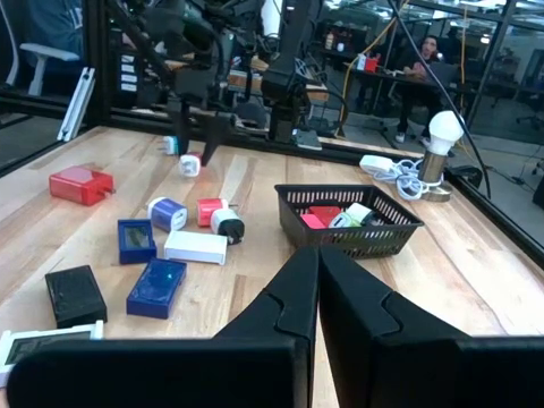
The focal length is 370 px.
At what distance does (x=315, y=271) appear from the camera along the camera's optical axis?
8.6cm

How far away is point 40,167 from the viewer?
535mm

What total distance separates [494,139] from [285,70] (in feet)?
14.574

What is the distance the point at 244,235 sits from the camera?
0.428m

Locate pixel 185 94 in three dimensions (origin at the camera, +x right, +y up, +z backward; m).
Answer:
(-0.117, 0.148, -0.506)

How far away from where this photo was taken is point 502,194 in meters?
3.408

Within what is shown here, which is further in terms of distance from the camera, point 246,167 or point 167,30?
point 246,167

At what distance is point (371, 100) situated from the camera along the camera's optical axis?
161.13 inches

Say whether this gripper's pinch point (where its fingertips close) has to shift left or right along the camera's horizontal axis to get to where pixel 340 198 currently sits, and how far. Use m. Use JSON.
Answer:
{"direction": "right", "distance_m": 0.078}

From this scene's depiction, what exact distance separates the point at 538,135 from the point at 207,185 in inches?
187.98

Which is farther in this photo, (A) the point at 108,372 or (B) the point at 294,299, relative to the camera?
(B) the point at 294,299

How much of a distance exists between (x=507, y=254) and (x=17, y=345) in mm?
567

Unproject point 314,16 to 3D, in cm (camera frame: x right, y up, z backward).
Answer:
(8.0, 35.1, -68.6)

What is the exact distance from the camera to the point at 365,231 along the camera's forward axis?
40.7 cm

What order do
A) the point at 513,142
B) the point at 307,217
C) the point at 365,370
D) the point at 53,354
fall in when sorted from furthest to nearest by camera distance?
the point at 513,142
the point at 307,217
the point at 365,370
the point at 53,354

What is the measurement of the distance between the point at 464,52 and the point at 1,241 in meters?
4.476

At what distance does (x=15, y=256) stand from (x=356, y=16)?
4.005 metres

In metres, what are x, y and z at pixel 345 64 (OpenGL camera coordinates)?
(0.777, 1.481, -3.865)

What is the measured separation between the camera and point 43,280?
0.332 m

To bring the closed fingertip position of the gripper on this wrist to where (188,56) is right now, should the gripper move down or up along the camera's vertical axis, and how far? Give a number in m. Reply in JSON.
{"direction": "up", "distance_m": 0.222}

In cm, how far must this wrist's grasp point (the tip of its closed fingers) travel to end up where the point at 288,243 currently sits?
34.5

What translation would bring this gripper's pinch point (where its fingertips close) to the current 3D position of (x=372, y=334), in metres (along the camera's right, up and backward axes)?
(0.000, -0.002, 0.049)

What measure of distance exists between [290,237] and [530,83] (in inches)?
185.78

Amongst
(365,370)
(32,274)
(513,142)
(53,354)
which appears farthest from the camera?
(513,142)

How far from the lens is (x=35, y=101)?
77.6 centimetres

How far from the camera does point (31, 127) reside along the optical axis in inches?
125.13

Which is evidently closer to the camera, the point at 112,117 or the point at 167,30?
the point at 167,30
